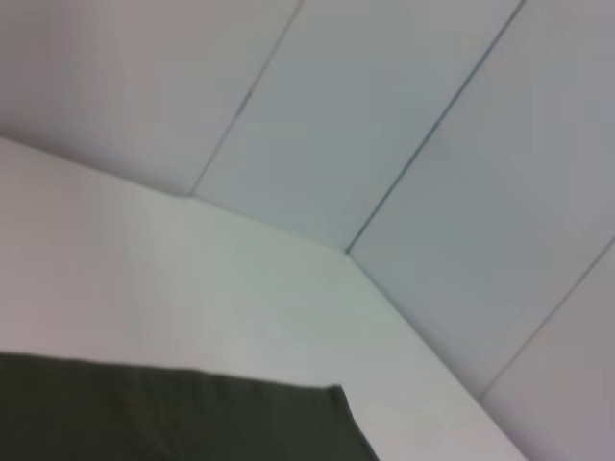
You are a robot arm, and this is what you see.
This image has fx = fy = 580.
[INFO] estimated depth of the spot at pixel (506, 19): 107.5 cm
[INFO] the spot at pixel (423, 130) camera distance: 113.0 cm
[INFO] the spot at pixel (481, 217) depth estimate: 104.1 cm
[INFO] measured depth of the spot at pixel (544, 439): 89.7 cm
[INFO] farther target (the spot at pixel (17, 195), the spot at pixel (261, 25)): The spot at pixel (261, 25)
